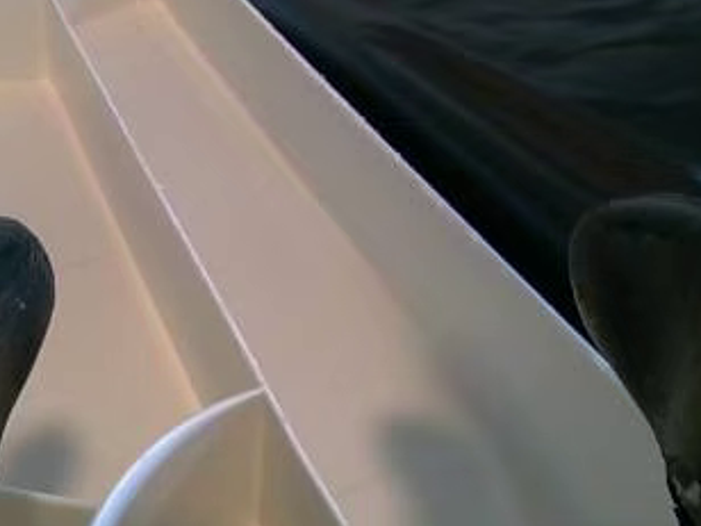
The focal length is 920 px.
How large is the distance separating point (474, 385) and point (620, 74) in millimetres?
191

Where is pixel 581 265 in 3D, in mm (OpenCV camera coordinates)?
(26, 0, 109)

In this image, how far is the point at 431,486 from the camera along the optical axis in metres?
0.163

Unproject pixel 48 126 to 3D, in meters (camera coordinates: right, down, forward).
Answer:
(-0.084, -0.037, 0.243)

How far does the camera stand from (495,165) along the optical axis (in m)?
0.263

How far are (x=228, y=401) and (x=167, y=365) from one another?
43 mm

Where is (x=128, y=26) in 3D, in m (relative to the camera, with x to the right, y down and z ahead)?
(-0.076, -0.081, 0.302)

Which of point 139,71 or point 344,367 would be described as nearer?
point 344,367

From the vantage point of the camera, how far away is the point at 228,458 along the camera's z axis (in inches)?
5.66

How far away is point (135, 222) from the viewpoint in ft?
0.658

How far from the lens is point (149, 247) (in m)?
0.193

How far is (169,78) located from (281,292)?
0.346ft

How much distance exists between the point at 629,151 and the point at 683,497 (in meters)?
0.206

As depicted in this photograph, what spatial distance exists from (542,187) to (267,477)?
0.136m

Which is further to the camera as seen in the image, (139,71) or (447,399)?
(139,71)

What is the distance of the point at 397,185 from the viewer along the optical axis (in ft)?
0.657

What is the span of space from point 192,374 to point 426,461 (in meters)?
0.046

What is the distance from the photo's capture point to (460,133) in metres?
0.279

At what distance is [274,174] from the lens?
0.779 feet

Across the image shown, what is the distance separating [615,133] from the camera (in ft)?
0.951
